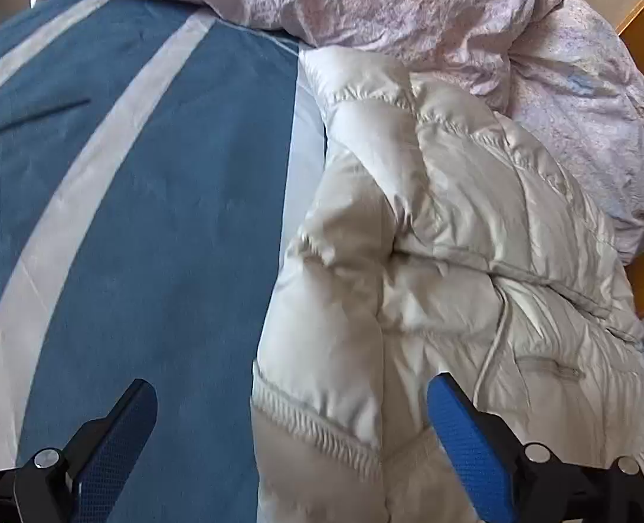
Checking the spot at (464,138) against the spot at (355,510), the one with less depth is the spot at (355,510).
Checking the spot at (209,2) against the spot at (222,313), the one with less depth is the spot at (222,313).
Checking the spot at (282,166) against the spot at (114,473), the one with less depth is the spot at (114,473).
